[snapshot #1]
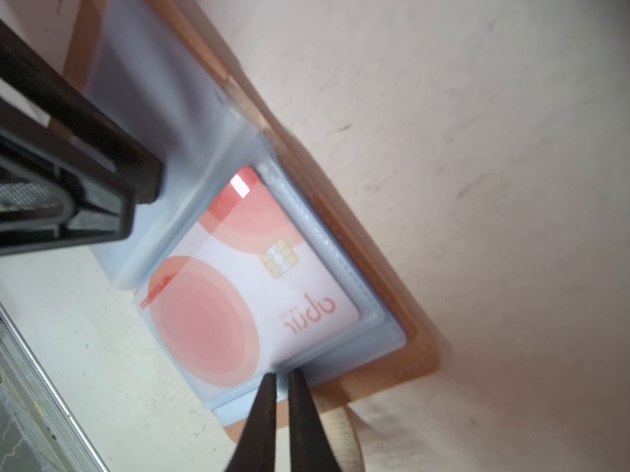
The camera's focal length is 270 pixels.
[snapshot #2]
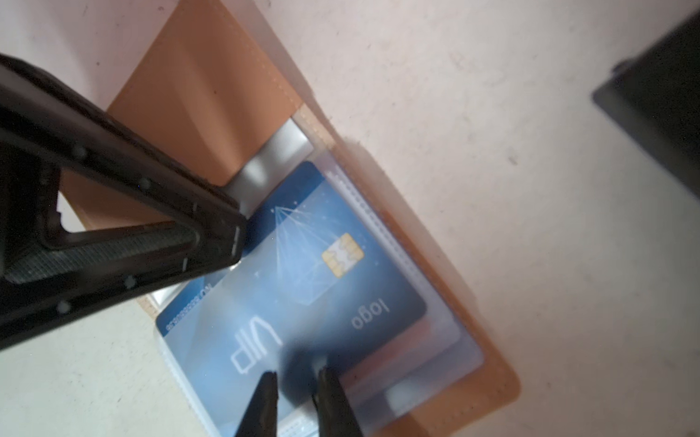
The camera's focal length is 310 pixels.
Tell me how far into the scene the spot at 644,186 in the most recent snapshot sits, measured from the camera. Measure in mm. 87
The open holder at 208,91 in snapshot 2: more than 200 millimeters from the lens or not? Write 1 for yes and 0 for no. 0
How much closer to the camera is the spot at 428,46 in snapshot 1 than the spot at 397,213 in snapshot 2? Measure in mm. 36
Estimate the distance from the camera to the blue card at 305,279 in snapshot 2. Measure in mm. 97
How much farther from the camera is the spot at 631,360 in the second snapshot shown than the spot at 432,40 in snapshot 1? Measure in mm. 25
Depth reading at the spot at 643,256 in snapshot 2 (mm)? 87
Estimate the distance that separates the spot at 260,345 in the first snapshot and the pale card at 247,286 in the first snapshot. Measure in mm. 21
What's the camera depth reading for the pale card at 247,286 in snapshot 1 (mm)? 88
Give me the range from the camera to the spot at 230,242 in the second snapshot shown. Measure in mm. 92
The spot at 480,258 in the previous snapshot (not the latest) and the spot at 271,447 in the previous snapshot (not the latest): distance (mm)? 68
